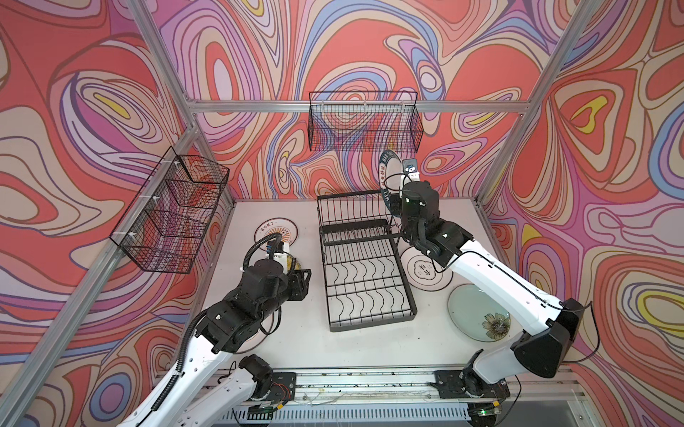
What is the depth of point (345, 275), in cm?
95.9
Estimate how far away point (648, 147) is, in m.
0.567
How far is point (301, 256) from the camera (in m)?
1.053
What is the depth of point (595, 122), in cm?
69.1
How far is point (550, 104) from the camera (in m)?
0.849
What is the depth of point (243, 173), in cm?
114.5
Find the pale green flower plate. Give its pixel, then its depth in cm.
(482, 320), 86.0 cm
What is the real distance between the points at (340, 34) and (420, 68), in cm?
27.6
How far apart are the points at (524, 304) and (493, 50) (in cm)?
78.0
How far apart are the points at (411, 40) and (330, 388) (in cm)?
106.9
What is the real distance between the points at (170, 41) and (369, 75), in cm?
60.7
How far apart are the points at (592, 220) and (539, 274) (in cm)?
26.8
